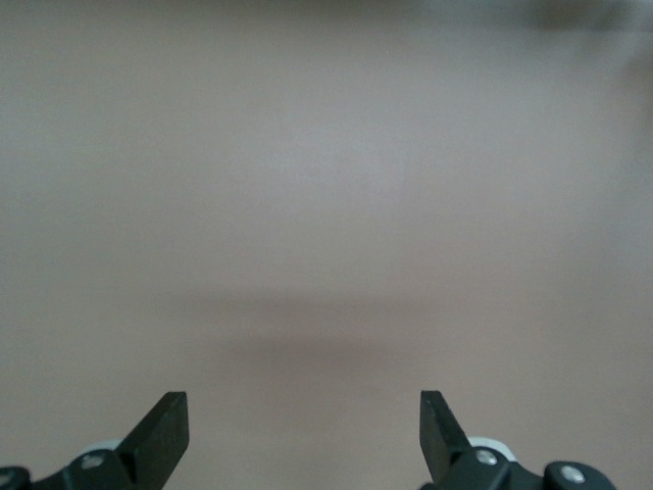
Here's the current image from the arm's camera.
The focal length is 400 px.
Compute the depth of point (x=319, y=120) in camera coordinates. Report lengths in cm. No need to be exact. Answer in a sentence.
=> From where the picture was taken, point (x=319, y=120) is about 59 cm away.
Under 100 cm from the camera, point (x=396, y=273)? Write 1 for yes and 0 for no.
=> 1
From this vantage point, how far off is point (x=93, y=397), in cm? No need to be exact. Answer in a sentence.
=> The range from the camera to point (x=93, y=397) is 62 cm.
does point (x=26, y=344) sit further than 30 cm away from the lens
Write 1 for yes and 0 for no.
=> 1
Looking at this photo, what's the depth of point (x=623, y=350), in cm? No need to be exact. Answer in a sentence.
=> Along the camera's viewing axis, point (x=623, y=350) is 63 cm out.
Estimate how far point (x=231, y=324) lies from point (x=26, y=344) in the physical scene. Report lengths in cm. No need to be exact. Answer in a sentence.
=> The actual distance between point (x=26, y=344) and point (x=231, y=324) is close to 32 cm.
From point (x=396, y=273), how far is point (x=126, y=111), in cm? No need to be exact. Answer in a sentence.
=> The distance separating point (x=396, y=273) and point (x=126, y=111) is roughly 47 cm.
